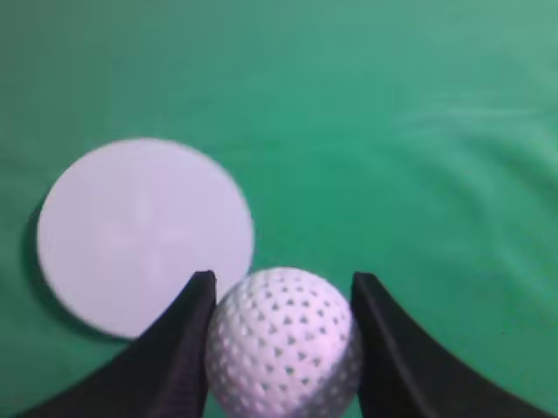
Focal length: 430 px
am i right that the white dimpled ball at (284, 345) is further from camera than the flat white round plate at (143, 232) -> no
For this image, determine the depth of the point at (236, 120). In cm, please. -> roughly 26.7 cm
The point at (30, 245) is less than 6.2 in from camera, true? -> no
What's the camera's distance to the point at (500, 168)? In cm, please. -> roughly 25.7 cm
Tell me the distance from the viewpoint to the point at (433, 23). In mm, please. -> roughly 266 mm
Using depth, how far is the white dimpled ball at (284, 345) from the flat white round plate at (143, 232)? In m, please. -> roughly 0.185 m
